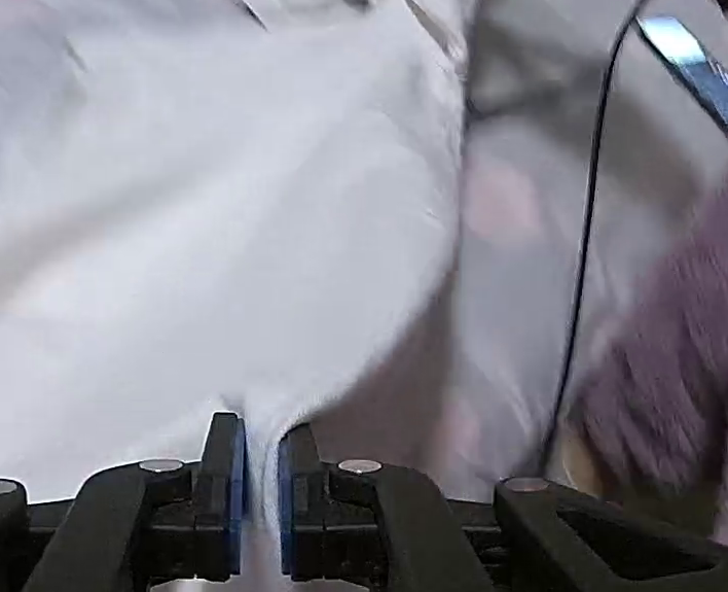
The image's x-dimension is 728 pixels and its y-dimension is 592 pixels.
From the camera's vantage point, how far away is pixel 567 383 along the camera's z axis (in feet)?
1.522

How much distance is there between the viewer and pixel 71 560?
0.076 meters

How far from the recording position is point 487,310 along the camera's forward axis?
0.475 meters

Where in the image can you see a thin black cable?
(591, 178)

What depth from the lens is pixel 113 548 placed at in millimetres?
79

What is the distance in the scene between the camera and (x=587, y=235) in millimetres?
543

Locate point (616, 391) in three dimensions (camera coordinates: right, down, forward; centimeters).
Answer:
(14.4, 5.5, 42.1)

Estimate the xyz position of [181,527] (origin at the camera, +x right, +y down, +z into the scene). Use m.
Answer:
(-0.023, 0.030, 0.095)

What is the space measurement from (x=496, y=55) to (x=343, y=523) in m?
0.600

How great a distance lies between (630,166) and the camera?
61.5cm

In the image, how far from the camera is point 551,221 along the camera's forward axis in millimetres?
543

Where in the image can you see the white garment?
(156, 199)

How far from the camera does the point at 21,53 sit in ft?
1.696
